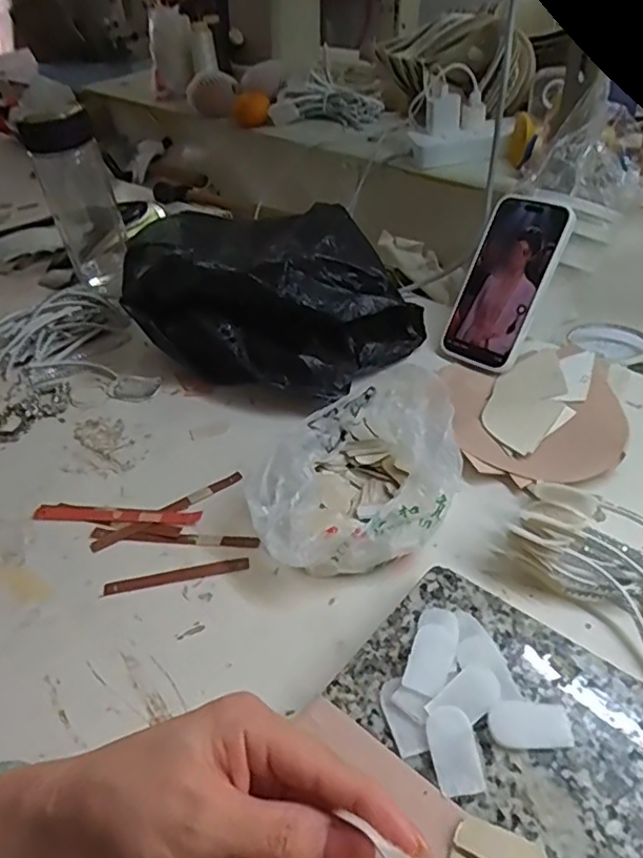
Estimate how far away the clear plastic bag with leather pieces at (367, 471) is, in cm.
49.3
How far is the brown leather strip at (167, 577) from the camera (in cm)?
47.3
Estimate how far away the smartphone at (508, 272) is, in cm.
62.1
